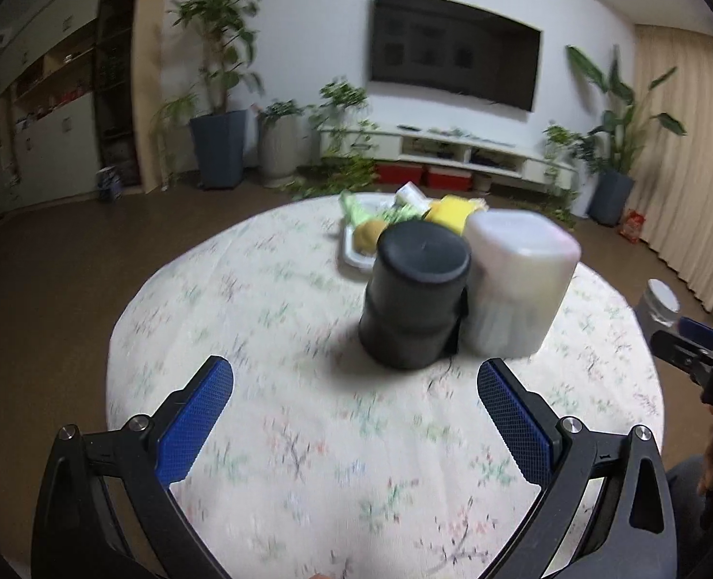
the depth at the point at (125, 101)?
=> ~1.39 metres
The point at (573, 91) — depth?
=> ~1.63 metres
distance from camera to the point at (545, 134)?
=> ~1.91 metres
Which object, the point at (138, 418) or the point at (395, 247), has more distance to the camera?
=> the point at (395, 247)
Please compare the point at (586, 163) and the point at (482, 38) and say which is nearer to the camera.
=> the point at (482, 38)
